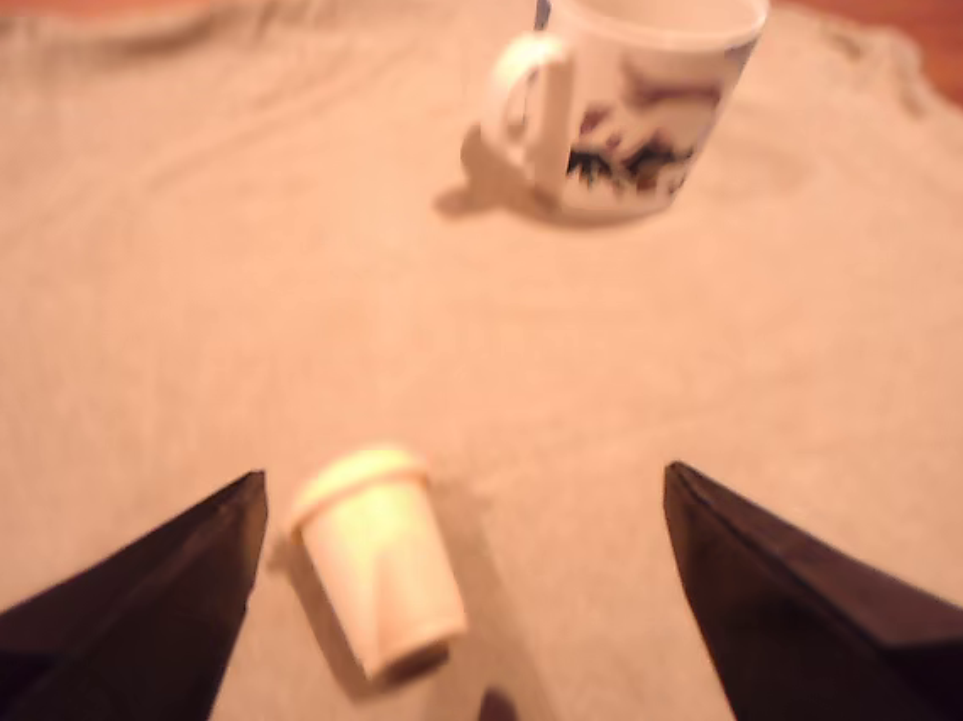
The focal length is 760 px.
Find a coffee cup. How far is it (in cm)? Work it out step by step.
Pixel: (638, 78)
Edge pixels: (532, 34), (715, 125)
Span in the image = √((715 − 532)² + (125 − 34)²) = 204 px
True span ≈ 7.6 cm
Depth = focal length × true span ÷ span in the image = 760 × 7.6 ÷ 204 = 28.3 cm
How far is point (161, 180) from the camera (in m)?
0.293
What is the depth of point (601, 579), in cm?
19.2
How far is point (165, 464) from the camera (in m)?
0.201
